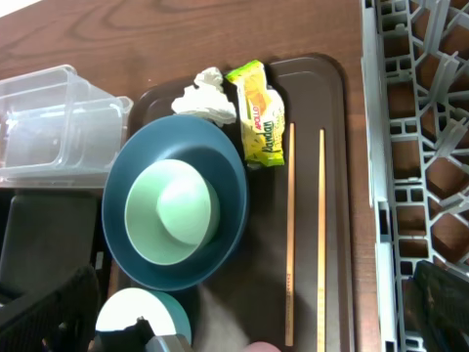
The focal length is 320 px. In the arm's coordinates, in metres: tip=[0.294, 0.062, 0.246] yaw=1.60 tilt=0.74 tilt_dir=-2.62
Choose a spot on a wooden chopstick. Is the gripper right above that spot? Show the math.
Wooden chopstick: at (291, 143)
Where the gripper would land: (347, 257)
Gap right in the image ≈ -0.054 m
Gap up in the image ≈ 0.125 m
Image right, in the arm's axes = (cos(yaw), sin(yaw)) = (cos(1.60), sin(1.60)) = (-0.029, 1.000)
Image up, in the arm's axes = (-sin(yaw), cos(yaw)) = (-1.000, -0.029)
Move = gap right × image right + gap up × image up = -0.054 × (-0.029, 1.000) + 0.125 × (-1.000, -0.029) = (-0.123, -0.058) m
Goal = tip + move = (0.294, 0.062) + (-0.123, -0.058) = (0.171, 0.004) m
Length of the move = √((-0.123)² + (-0.058)²) = 0.136 m
Lined up (within 0.02 m)? 0.136 ≥ 0.02, so no
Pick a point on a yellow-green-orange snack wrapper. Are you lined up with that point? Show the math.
Yellow-green-orange snack wrapper: at (261, 103)
Where the gripper would land: (347, 257)
Gap right in the image ≈ -0.085 m
Gap up in the image ≈ 0.174 m
Image right, in the arm's axes = (cos(yaw), sin(yaw)) = (cos(1.60), sin(1.60)) = (-0.029, 1.000)
Image up, in the arm's axes = (-sin(yaw), cos(yaw)) = (-1.000, -0.029)
Move = gap right × image right + gap up × image up = -0.085 × (-0.029, 1.000) + 0.174 × (-1.000, -0.029) = (-0.172, -0.090) m
Goal = tip + move = (0.294, 0.062) + (-0.172, -0.090) = (0.122, -0.028) m
Length of the move = √((-0.172)² + (-0.090)²) = 0.194 m
Lined up (within 0.02 m)? 0.194 ≥ 0.02, so no
